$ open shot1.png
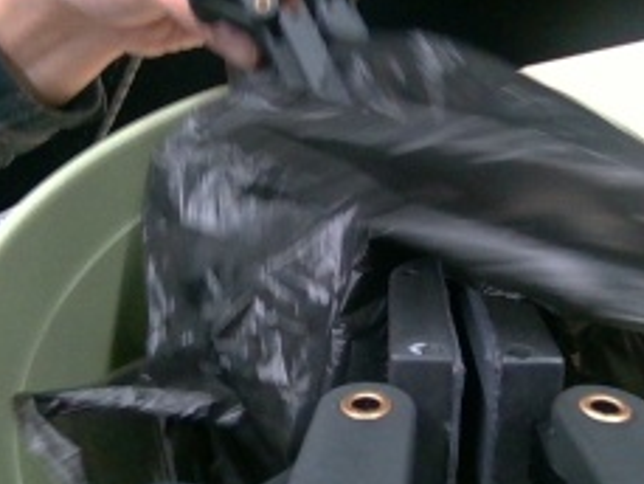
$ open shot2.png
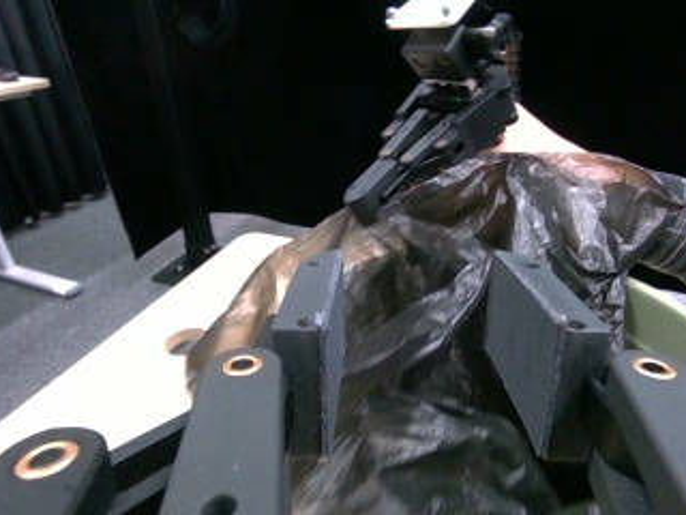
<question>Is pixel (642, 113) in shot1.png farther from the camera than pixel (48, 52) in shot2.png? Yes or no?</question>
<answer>no</answer>
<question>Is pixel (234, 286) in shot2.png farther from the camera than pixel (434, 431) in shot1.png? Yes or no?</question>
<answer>yes</answer>
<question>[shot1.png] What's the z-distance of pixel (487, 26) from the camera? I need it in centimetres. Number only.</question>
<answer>119.5</answer>
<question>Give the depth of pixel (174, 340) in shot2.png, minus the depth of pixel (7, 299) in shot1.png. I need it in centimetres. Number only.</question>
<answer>33.3</answer>
